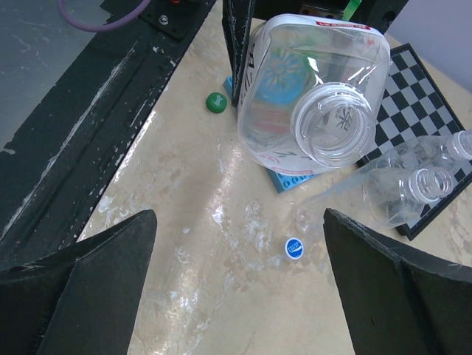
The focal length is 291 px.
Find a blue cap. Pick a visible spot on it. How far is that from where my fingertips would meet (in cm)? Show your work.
Where the fingertips would meet: pixel (239, 216), depth ~ 14.9 cm
Blue cap: pixel (294, 247), depth ~ 39.5 cm
Forward = object depth - fingertip depth = 39.5 - 14.9 = 24.6 cm
Right of the fingertips ~ 7.3 cm
Down from the fingertips ~ 7.2 cm
Total distance = sqrt(forward**2 + right**2 + down**2) = sqrt(24.6**2 + 7.3**2 + 7.2**2) = 26.7 cm
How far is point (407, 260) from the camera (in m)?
0.081
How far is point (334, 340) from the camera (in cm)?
39.4
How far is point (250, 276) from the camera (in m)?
0.378
